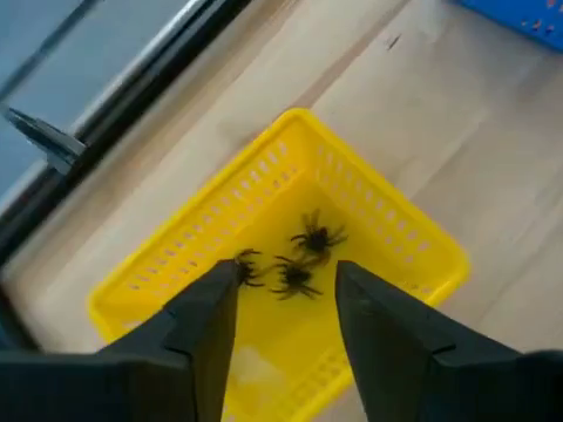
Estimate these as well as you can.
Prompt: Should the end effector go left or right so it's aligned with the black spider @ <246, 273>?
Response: Relative to my fingers, the black spider @ <246, 273> is on my left.

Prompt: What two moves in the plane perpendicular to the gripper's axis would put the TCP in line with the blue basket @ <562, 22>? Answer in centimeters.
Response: To line the gripper up with the blue basket @ <562, 22> in its own frame, it should move 15.3 cm to the right and 8.3 cm up.

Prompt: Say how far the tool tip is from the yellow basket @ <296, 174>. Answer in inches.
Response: From the end effector fingertips to the yellow basket @ <296, 174> it is 5.2 in.

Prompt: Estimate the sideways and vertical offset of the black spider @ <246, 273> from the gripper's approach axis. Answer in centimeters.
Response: The sideways and vertical offset from the gripper's axis to the black spider @ <246, 273> is 1.6 cm to the left and 5.9 cm down.

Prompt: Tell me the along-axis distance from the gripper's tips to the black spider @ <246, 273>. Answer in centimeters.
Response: To be level with the black spider @ <246, 273>, the gripper must still advance 11.1 cm.

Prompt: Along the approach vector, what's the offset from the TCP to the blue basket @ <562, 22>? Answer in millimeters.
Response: The axial distance from the jaws to the blue basket @ <562, 22> is 127 mm.

